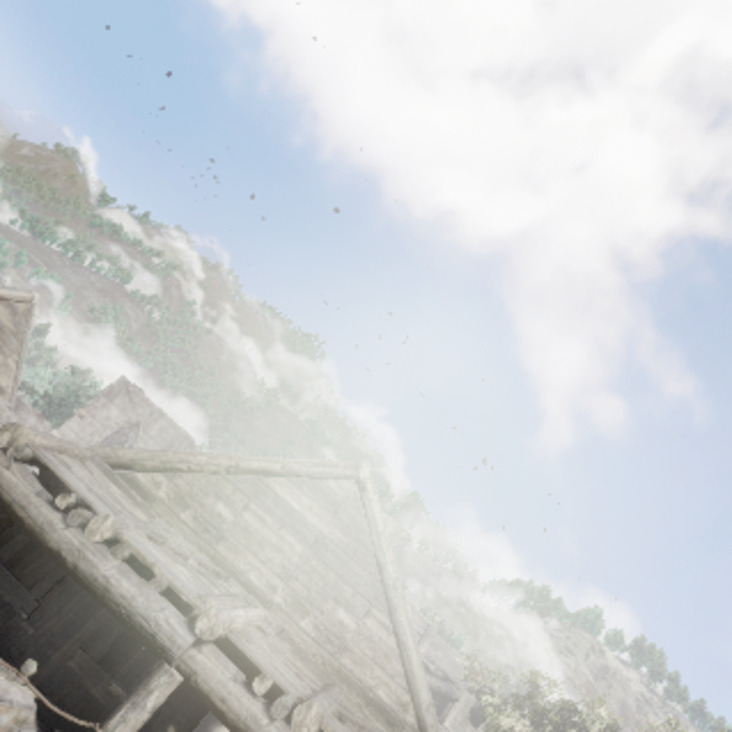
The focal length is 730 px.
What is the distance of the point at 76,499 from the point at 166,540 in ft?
5.42

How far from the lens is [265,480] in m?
14.8

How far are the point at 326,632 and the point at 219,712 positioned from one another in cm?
299

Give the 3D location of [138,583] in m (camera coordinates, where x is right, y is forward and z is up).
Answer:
(-3.19, 11.59, -3.06)

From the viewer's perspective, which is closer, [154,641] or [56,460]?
[154,641]

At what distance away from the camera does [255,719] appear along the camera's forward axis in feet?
35.6

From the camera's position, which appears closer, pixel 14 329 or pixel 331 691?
pixel 331 691

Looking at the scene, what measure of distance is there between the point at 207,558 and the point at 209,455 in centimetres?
195

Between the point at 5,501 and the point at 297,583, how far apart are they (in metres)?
4.97

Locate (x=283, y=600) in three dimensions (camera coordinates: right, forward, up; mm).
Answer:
(-1349, 13897, -4036)

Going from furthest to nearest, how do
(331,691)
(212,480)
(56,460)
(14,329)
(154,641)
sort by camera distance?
(14,329) > (212,480) > (56,460) > (331,691) > (154,641)

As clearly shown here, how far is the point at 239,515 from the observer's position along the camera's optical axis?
14573mm

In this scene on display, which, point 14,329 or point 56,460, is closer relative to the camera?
point 56,460

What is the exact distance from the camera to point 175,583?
11691mm

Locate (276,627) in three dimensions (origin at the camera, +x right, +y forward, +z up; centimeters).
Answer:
(-140, 1337, -432)

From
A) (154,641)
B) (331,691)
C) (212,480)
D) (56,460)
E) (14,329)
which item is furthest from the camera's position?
(14,329)

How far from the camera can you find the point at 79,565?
38.2ft

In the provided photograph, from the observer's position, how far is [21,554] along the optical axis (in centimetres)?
1403

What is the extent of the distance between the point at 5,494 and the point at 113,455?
294 centimetres

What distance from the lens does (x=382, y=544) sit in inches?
559

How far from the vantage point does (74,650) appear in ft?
43.2

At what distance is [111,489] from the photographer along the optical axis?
557 inches

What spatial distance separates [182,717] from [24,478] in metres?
4.41
